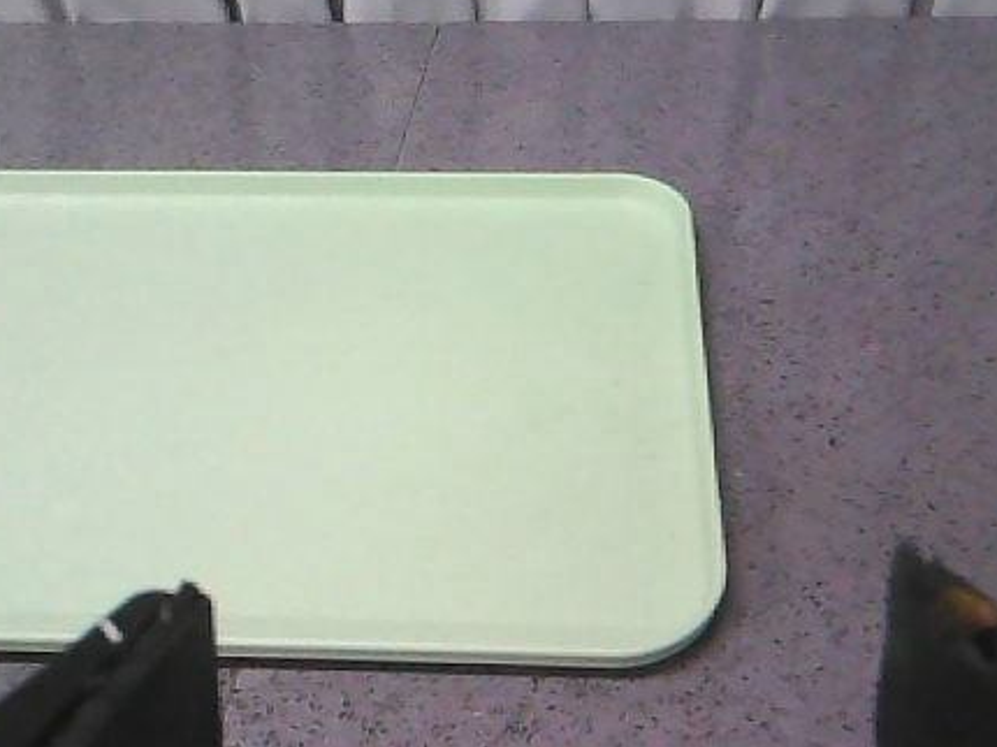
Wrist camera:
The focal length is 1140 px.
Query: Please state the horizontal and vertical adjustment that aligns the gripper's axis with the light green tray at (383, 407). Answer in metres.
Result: 0.055 m left / 0.094 m down
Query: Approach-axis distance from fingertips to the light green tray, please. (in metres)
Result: 0.285 m
